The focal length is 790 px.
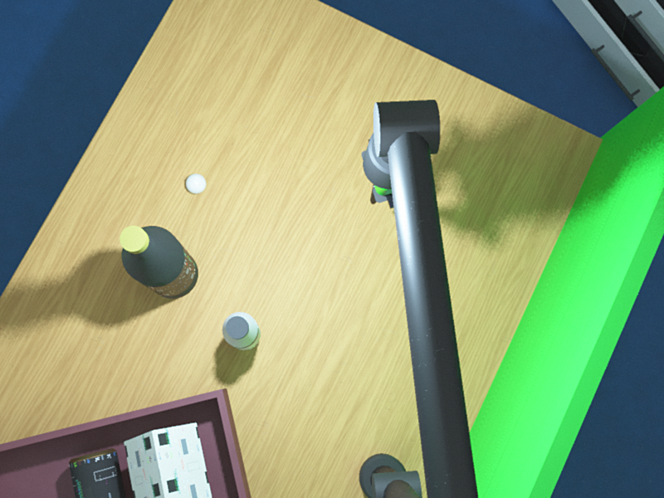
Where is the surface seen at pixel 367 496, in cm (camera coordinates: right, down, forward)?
(5.0, 35.4, 113.2)

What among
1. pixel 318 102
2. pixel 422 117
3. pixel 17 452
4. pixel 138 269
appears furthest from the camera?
pixel 318 102

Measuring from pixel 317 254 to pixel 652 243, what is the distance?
1.696 ft

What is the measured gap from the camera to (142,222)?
1.215m

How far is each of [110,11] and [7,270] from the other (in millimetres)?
712

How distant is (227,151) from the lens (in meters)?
1.240

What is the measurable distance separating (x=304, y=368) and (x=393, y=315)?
6.21 inches

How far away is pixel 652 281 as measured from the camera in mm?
1983

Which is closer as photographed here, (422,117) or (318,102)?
(422,117)

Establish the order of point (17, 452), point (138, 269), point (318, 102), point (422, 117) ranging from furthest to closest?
point (318, 102)
point (17, 452)
point (138, 269)
point (422, 117)

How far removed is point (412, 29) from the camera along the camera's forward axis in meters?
2.068

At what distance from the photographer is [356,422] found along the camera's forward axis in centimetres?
117.9

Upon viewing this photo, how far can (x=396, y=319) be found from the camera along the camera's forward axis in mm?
1207

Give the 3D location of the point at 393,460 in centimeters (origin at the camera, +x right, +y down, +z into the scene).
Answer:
(8.9, 30.4, 113.9)

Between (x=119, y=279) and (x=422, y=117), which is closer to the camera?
(x=422, y=117)

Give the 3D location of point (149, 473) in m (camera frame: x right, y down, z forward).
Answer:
(-0.236, 0.291, 1.027)

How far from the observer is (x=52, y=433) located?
108.5 cm

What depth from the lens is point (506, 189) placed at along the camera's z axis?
1.249 metres

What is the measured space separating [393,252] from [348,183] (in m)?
0.129

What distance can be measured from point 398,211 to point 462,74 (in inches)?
25.09

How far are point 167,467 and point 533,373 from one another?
485mm

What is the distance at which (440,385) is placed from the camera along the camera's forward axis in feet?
2.089

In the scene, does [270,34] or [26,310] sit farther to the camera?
[270,34]
